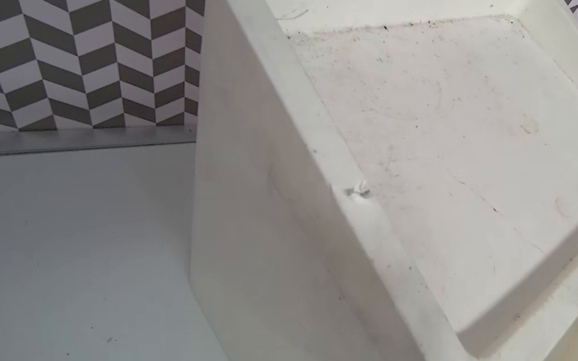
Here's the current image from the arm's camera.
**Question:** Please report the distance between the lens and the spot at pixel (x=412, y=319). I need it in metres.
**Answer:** The camera is 0.119 metres from the spot at pixel (x=412, y=319).

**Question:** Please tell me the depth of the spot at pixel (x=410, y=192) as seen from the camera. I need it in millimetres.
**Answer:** Somewhere near 175 millimetres.

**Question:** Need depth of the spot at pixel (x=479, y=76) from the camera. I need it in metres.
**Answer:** Around 0.228 metres.

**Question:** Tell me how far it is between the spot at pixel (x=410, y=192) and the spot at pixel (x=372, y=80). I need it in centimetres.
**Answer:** Roughly 6.4 centimetres in a straight line.

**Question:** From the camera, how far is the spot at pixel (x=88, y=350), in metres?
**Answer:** Looks like 0.353 metres.

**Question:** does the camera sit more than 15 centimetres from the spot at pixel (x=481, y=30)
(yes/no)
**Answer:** yes

